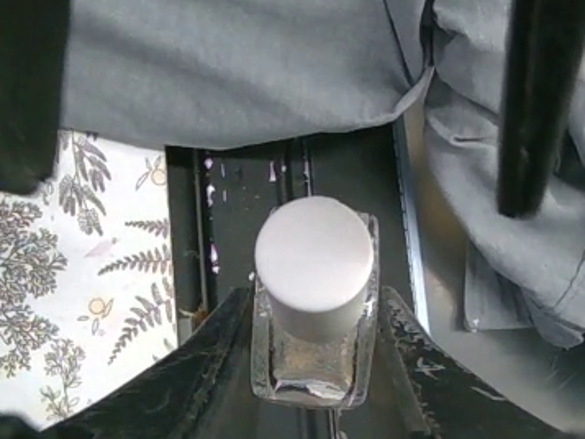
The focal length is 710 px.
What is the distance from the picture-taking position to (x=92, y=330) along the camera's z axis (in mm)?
341

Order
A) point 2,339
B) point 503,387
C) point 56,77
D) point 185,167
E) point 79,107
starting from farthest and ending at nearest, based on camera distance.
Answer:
point 503,387, point 185,167, point 79,107, point 2,339, point 56,77

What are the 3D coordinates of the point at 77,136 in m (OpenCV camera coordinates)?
(-0.107, -0.042, 0.357)

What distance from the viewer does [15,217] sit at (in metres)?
0.338

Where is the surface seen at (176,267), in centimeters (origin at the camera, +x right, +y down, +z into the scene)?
(-5.9, 2.5, 36.5)

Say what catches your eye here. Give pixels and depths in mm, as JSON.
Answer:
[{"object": "small polish bottle", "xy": [315, 266], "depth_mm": 91}]

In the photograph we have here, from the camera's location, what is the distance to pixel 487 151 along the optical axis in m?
0.388

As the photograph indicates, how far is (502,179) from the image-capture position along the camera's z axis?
7.9 centimetres

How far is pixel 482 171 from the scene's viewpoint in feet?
1.294

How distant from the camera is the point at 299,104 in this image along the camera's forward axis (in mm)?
350

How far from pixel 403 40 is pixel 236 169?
112 mm

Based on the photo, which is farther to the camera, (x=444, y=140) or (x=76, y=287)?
(x=444, y=140)

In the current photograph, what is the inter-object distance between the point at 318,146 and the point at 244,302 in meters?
0.282

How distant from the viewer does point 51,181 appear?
34.8 centimetres

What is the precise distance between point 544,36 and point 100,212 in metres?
0.310

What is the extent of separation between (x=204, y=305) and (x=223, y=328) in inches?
9.96

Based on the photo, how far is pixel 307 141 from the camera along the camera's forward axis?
0.405m

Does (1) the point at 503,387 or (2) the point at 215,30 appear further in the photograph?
(1) the point at 503,387
